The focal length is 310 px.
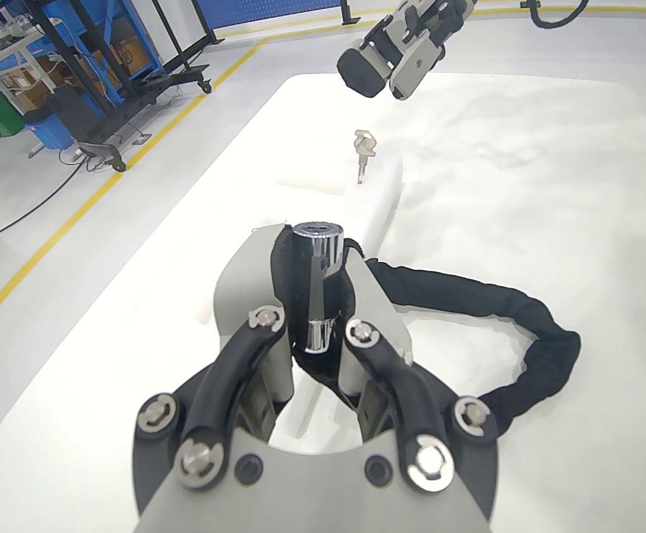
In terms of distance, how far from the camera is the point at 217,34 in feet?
9.662

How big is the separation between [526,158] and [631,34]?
2.294 meters

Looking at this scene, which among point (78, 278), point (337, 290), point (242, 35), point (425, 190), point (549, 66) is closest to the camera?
point (337, 290)

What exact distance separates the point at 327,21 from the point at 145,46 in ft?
5.239

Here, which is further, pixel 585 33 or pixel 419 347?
pixel 585 33

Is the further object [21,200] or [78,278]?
[21,200]

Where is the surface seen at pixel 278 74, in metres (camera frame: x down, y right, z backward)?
(-1.395, -0.325, -2.121)

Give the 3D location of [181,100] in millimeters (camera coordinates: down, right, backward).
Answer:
(-1273, -1084, -2220)

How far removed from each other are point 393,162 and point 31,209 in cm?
235.0

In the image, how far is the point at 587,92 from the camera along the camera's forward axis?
430mm

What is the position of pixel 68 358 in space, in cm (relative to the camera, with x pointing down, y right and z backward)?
(10.4, -28.5, -32.4)

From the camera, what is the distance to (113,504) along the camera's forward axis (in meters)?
0.232

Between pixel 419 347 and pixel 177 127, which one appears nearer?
pixel 419 347

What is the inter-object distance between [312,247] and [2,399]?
1.548 m

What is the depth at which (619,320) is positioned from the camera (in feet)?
0.813

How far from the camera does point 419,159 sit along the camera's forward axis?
15.91 inches

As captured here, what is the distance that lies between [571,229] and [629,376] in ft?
0.484

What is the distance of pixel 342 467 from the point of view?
0.064 meters

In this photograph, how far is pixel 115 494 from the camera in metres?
0.236

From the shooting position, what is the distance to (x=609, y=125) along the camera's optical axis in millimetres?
382

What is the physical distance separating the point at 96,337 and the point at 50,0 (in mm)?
2470

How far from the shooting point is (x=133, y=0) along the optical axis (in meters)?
2.242

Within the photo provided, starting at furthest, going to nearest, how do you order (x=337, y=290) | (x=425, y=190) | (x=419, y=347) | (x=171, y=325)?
(x=425, y=190)
(x=171, y=325)
(x=419, y=347)
(x=337, y=290)
